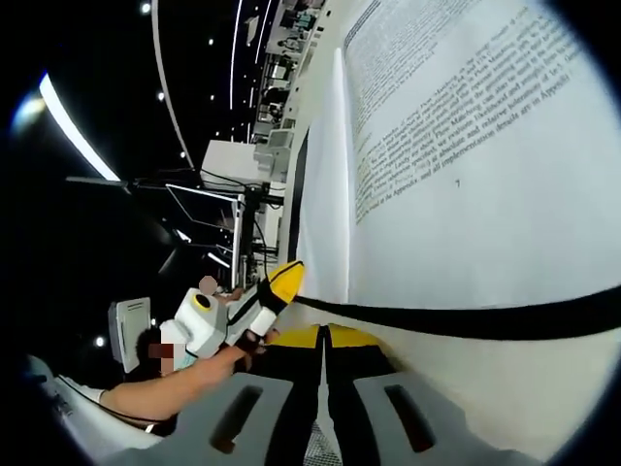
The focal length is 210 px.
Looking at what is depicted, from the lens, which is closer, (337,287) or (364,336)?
(364,336)

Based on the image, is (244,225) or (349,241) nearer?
(349,241)

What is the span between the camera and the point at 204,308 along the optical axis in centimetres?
21.2

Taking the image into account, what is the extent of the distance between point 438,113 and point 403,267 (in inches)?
2.24

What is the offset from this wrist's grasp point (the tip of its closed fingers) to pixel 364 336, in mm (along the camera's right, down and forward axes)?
(19, -12, -33)

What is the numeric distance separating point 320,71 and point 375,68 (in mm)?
396

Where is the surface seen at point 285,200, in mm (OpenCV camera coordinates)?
(-95, -105, 572)

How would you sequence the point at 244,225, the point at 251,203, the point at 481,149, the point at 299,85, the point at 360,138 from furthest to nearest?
the point at 299,85 > the point at 251,203 > the point at 244,225 > the point at 360,138 > the point at 481,149

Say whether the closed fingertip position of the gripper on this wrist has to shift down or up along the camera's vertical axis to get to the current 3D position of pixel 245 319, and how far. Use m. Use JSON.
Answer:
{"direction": "down", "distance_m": 0.040}

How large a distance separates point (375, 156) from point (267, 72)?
638.7 centimetres

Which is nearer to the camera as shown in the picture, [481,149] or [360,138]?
[481,149]

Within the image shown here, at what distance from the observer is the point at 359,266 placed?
0.348ft

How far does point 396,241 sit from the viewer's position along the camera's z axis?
75 millimetres

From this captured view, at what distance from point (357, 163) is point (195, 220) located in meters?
0.883

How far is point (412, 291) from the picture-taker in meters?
0.065

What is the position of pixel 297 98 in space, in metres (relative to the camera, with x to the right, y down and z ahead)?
(-0.275, -1.766, 2.167)

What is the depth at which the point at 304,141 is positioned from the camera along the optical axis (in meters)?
0.396

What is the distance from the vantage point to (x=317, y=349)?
0.280 feet

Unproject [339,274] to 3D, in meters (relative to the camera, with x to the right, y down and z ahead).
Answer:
(0.013, 0.024, 0.129)

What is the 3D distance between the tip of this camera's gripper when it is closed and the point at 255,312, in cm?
13.0

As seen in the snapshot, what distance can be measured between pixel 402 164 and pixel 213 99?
17.417ft

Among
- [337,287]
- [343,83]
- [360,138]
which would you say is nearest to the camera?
[360,138]

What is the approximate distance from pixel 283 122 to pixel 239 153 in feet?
5.727

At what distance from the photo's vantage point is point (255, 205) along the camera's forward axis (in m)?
0.675

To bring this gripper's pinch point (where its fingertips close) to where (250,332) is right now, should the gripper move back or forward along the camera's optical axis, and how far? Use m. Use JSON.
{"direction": "forward", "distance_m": 0.094}

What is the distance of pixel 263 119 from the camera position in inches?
187.71

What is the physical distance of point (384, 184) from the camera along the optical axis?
0.271 feet
